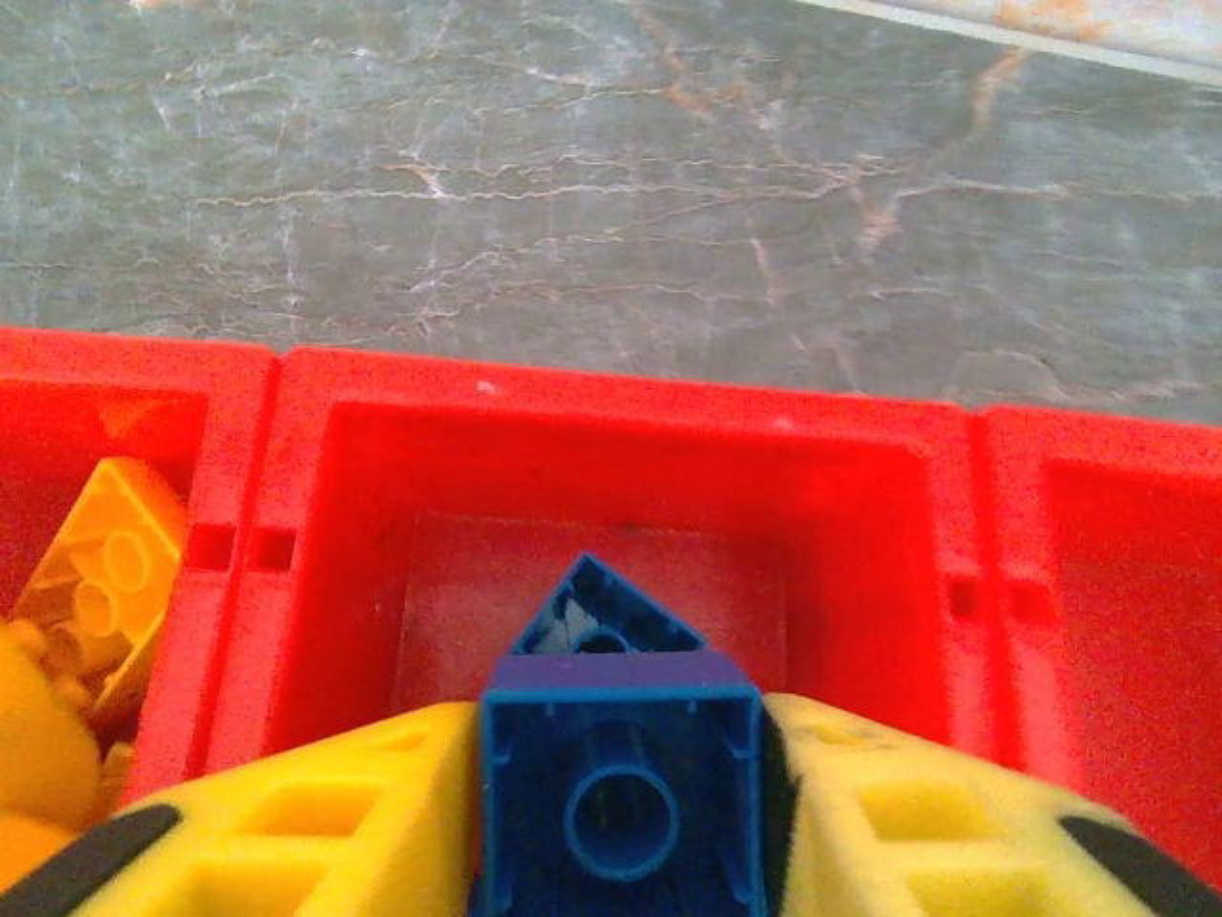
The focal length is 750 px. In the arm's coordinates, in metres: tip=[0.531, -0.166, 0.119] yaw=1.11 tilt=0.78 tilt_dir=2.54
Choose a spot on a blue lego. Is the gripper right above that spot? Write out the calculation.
Blue lego: at (621, 803)
Where the gripper would land: (611, 738)
Error right in the image ~ 0.000 m
Error up in the image ~ -0.007 m
Image right, in the arm's axes = (cos(yaw), sin(yaw)) = (cos(1.11), sin(1.11)) = (0.445, 0.896)
Image up, in the arm's axes = (-sin(yaw), cos(yaw)) = (-0.896, 0.445)
Move = error right * image right + error up * image up = 0.000 * (0.445, 0.896) + (-0.007) * (-0.896, 0.445) = (0.006, -0.003) m
Target = tip + move = (0.531, -0.166) + (0.006, -0.003) = (0.537, -0.169) m
Length of the move = sqrt(0.006**2 + (-0.003)**2) = 0.007 m
Lined up (within 0.02 m)? 0.007 < 0.02, so yes
